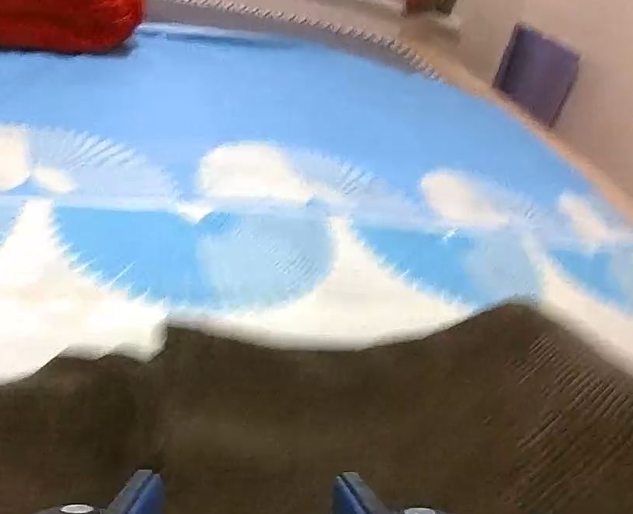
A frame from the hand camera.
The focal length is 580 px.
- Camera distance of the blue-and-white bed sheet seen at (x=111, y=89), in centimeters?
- approximately 73.4 centimeters
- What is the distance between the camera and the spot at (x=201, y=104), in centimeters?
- approximately 76.8 centimeters
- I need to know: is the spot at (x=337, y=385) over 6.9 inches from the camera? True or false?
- true
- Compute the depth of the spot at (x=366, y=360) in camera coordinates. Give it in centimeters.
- approximately 36.6 centimeters
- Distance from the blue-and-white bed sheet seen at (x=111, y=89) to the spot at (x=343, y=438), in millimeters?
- approximately 607 millimeters
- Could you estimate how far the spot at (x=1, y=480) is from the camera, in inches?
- approximately 9.5 inches
